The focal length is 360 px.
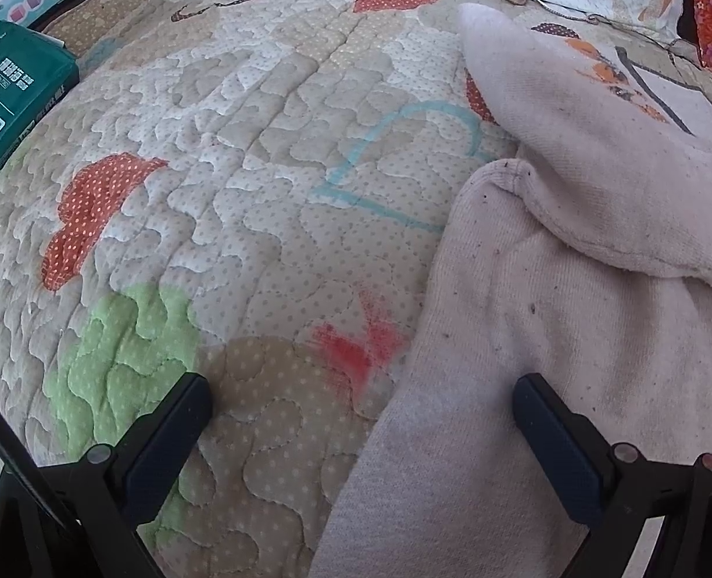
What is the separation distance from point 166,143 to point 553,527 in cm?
24.3

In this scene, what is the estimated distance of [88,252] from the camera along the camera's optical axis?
135 mm

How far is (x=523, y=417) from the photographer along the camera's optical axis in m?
0.095

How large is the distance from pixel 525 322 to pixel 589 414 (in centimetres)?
4.1

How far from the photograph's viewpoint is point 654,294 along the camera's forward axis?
0.317 feet

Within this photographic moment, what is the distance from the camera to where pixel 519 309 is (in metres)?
0.120

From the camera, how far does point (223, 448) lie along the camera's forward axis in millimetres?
99

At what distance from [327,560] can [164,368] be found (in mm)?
84

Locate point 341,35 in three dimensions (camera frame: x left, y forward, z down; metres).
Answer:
(0.012, 0.218, -0.189)

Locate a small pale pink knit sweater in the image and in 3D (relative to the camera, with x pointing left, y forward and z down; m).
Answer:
(570, 377), at (-0.073, 0.104, 0.031)

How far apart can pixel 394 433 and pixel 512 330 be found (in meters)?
0.054

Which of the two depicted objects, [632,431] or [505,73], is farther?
[505,73]

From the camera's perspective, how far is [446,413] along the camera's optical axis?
104 mm

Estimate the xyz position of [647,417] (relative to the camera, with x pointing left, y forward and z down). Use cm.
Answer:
(-10.0, 8.7, 4.7)

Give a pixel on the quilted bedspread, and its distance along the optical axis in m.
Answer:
(228, 161), 0.162 m

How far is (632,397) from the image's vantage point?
9.2cm

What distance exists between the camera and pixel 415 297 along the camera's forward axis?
0.408 ft

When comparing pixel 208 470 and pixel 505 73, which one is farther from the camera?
pixel 505 73

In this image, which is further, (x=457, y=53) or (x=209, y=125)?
(x=457, y=53)
